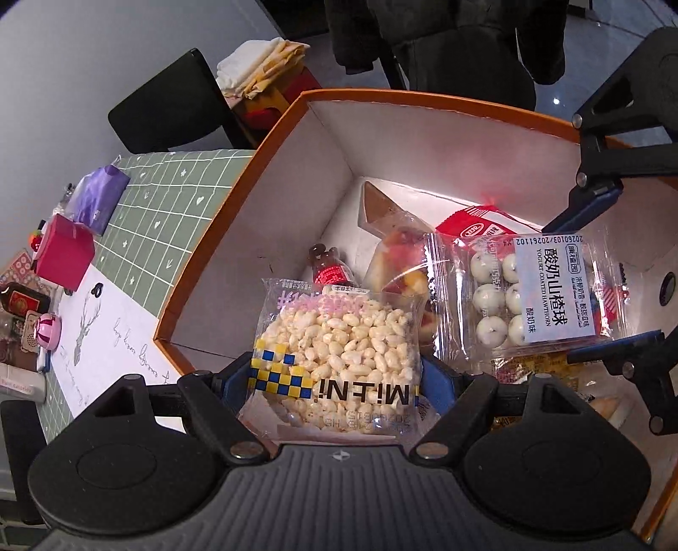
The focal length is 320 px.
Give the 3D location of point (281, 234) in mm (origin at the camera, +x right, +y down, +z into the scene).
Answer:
(-45, -38, 243)

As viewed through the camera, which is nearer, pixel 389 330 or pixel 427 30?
pixel 389 330

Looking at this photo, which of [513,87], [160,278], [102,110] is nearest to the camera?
[160,278]

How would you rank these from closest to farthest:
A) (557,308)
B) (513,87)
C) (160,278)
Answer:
(557,308), (160,278), (513,87)

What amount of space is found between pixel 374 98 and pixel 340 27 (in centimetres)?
59.2

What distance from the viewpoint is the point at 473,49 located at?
0.39m

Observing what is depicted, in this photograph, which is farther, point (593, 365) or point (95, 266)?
point (95, 266)

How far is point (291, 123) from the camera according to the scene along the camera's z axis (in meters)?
0.21

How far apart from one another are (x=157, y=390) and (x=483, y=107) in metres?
0.20

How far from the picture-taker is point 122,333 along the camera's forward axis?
38.6 centimetres

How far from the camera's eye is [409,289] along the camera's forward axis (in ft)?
0.56

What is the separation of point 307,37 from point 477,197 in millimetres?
2557

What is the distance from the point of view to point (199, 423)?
2.73 inches

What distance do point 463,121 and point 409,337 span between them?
0.13 metres

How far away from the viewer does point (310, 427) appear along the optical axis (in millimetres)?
122

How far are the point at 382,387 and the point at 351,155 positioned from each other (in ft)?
0.67

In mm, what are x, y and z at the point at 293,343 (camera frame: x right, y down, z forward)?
(-21, 27, 140)

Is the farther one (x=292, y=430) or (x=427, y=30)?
(x=427, y=30)

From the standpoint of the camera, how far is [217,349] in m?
0.23

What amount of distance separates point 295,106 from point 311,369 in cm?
18.0

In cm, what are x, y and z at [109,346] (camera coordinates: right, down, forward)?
(-36.3, 9.9, 39.6)

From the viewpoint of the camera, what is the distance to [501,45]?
36.9 centimetres

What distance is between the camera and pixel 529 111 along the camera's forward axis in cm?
12.5
